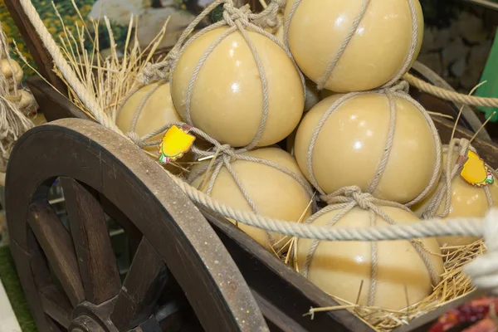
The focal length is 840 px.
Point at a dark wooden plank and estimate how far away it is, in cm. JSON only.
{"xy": [91, 243], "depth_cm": 123.5}
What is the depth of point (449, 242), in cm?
134.0
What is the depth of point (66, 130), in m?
1.179
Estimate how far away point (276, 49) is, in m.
1.311
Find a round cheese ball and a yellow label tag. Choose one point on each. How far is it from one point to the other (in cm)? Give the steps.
Round cheese ball: pixel (357, 263), depth ≈ 117.4 cm
Yellow label tag: pixel (175, 144), depth ≈ 129.6 cm
Difference across the image ≈ 31.5 cm
Depth difference = 129.6 − 117.4 = 12.2 cm
Straight-line distance = √(difference across the image² + depth difference²) = √(31.5² + 12.2²) = 33.8 cm
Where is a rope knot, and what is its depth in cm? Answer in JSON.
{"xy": [350, 197], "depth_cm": 125.6}
